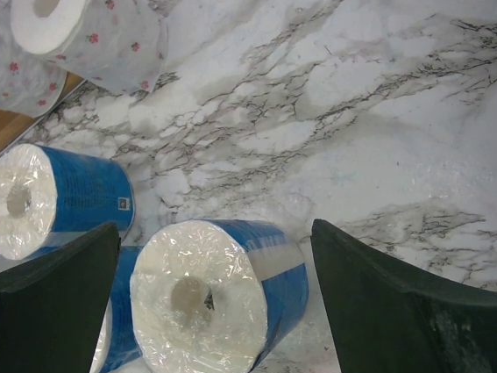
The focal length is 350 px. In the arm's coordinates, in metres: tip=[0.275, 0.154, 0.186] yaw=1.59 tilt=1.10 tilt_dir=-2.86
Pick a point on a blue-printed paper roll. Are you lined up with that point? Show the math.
Blue-printed paper roll: at (48, 195)
Going straight down, the gripper lands at: (309, 235)
Offset right in the image ≈ -0.202 m
Offset up in the image ≈ 0.037 m
Image right, in the arm's axes = (cos(yaw), sin(yaw)) = (cos(1.59), sin(1.59)) = (-0.019, 1.000)
Image up, in the arm's axes = (-sin(yaw), cos(yaw)) = (-1.000, -0.019)
Move = offset right × image right + offset up × image up = -0.202 × (-0.019, 1.000) + 0.037 × (-1.000, -0.019) = (-0.033, -0.203) m
New position = tip + move = (0.275, 0.154) + (-0.033, -0.203) = (0.242, -0.049) m
Length of the move = √((-0.033)² + (-0.203)²) = 0.206 m
Lined up (within 0.02 m)? 0.206 ≥ 0.02, so no
